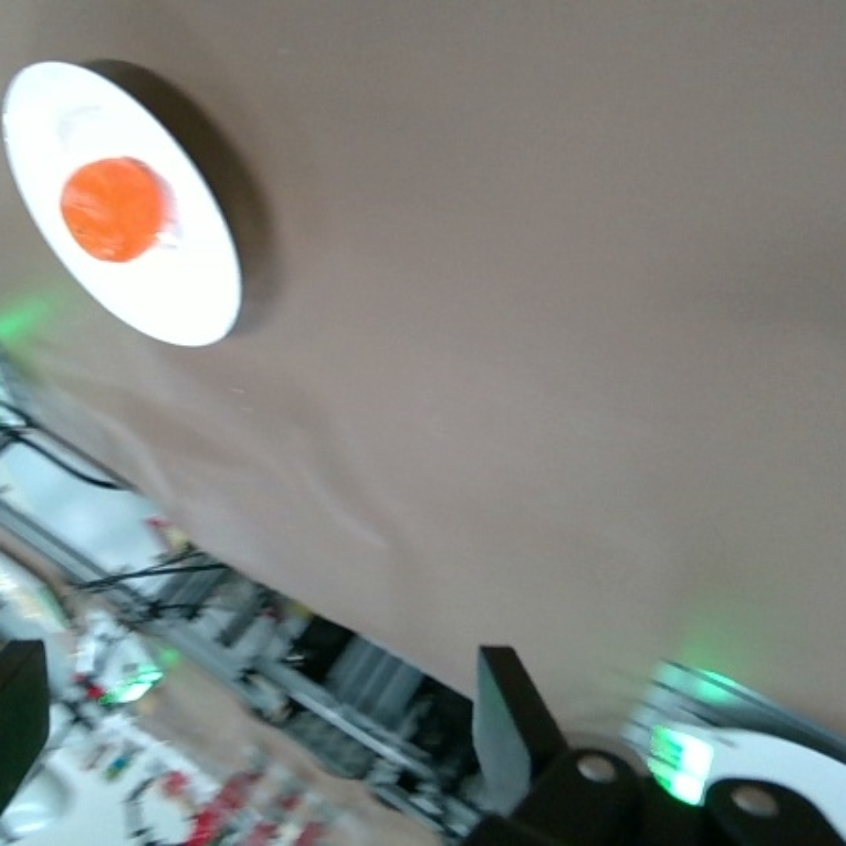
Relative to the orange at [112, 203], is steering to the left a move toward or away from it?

toward

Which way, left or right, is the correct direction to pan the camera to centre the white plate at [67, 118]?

left

